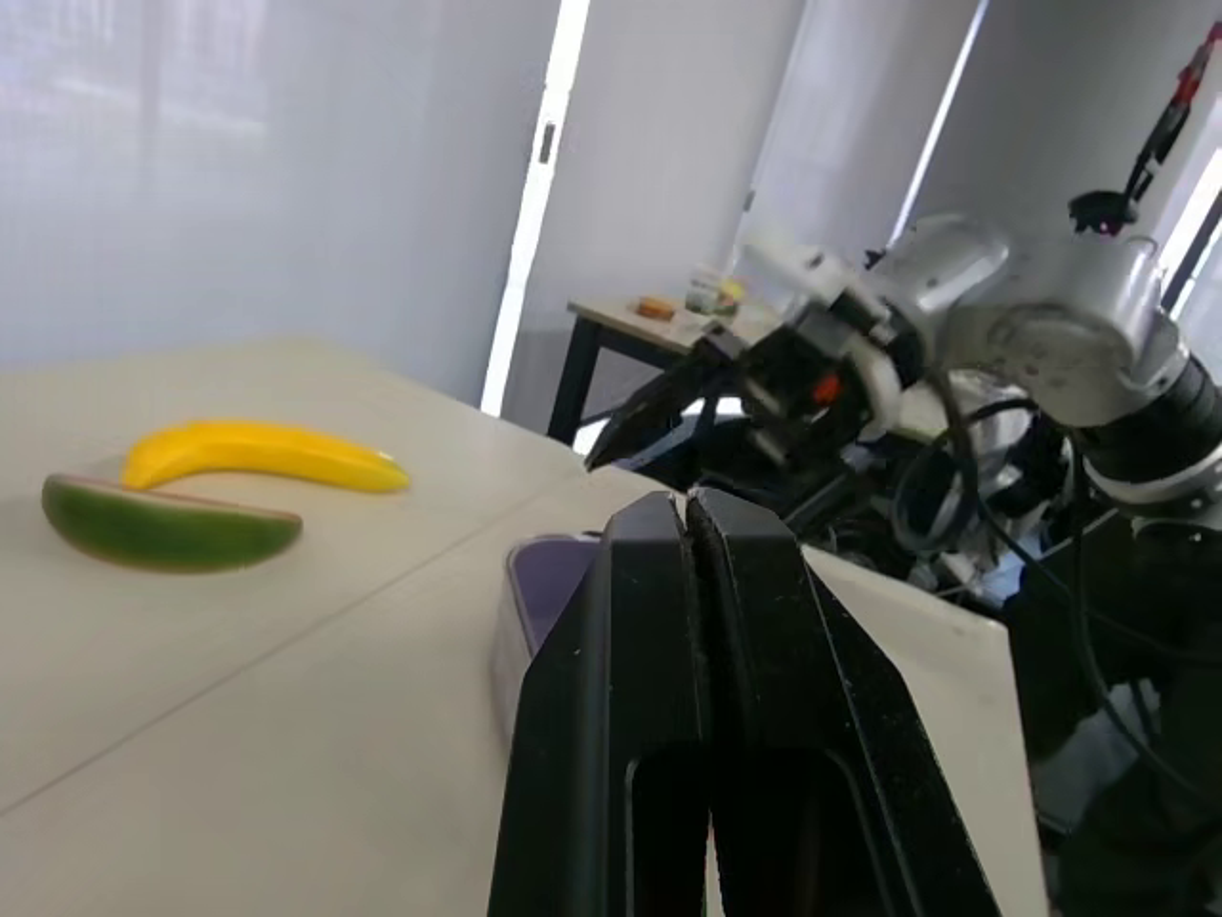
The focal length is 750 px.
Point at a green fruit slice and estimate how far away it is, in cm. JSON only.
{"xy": [117, 524], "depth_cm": 40.3}
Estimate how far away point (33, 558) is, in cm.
39.5
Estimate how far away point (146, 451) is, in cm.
48.1
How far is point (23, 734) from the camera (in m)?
0.300
